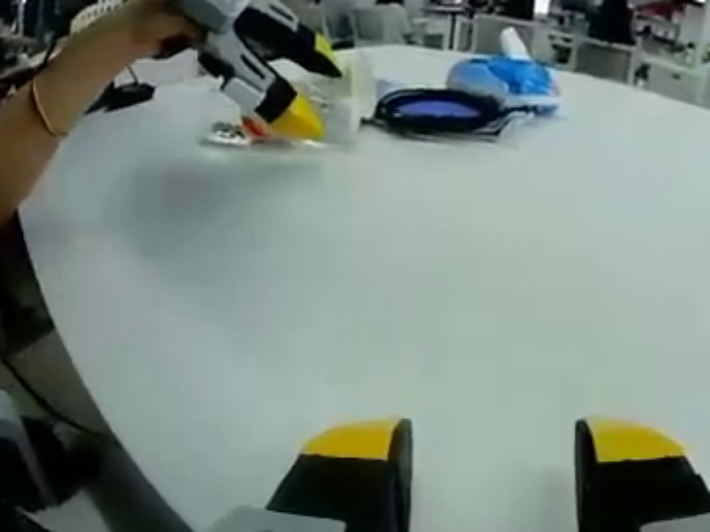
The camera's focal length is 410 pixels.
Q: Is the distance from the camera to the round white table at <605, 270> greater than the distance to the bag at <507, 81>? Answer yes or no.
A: No
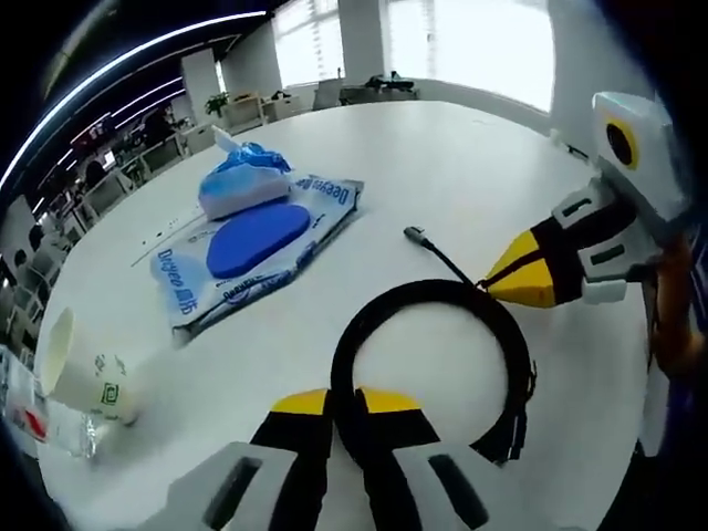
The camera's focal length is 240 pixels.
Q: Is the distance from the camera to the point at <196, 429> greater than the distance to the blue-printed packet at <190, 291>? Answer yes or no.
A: No
